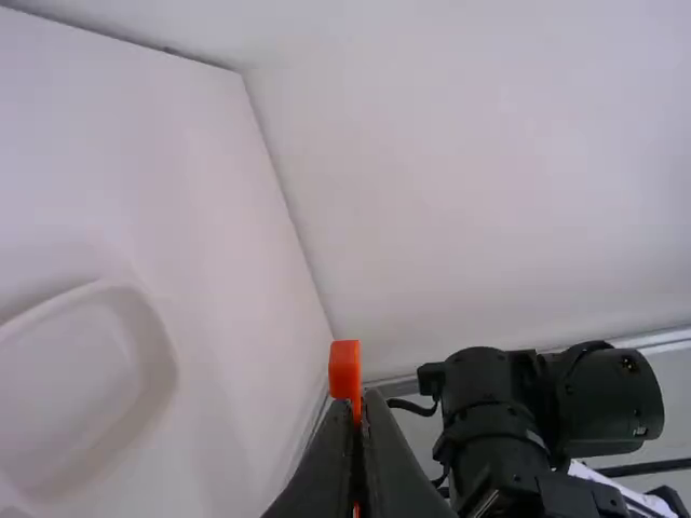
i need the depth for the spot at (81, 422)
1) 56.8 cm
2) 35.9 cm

2

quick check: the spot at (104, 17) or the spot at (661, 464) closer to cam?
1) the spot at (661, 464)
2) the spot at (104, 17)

2

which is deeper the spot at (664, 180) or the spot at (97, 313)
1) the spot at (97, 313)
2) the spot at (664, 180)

2

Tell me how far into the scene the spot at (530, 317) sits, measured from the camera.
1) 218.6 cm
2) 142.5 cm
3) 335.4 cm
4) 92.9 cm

4

